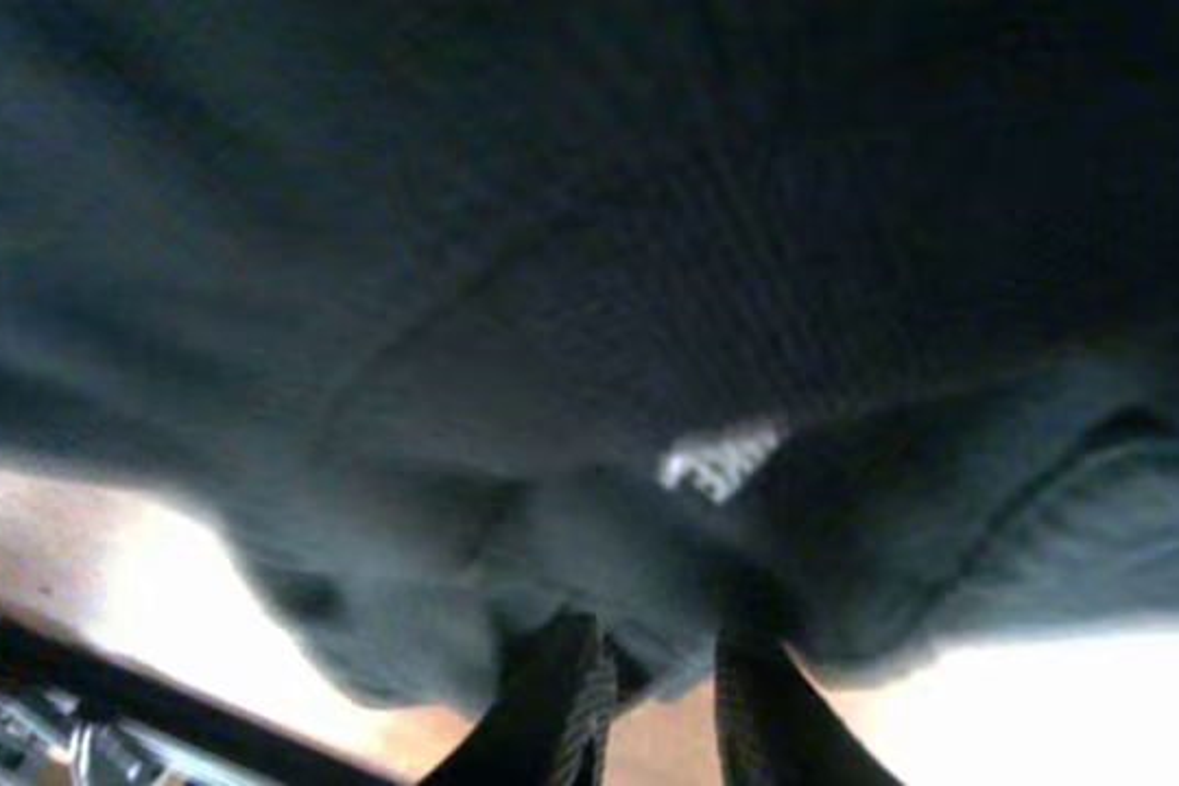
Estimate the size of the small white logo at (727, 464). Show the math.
True size ≈ 2.0 cm
Edges: (660, 479), (769, 456)
Apparent size = √((769 − 660)² + (479 − 456)²) = 111 px
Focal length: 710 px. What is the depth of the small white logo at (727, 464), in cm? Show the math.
Depth = focal length × true size ÷ apparent size = 710 × 2.0 ÷ 111 = 12.8 cm
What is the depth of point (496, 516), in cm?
15.0
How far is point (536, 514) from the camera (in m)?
0.144
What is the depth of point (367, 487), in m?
0.160
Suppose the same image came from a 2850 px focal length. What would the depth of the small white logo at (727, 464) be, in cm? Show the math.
Depth = focal length × true size ÷ apparent size = 2850 × 2.0 ÷ 111 = 51.4 cm
